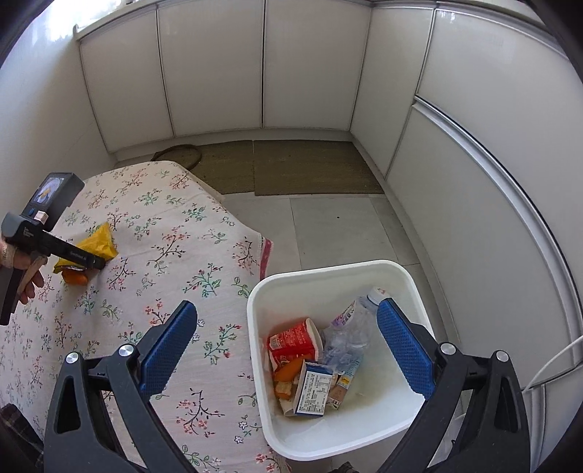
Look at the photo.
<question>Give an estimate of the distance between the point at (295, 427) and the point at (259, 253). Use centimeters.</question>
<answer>approx. 30.4 centimeters</answer>
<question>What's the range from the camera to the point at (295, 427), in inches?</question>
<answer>approx. 11.0 inches</answer>
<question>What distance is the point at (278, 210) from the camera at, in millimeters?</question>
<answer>approx. 706 millimeters</answer>
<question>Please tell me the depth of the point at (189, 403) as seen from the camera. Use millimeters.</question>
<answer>approx. 173 millimeters</answer>
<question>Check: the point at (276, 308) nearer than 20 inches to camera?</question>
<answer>yes</answer>
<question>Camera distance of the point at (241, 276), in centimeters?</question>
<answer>approx. 27.4 centimeters</answer>
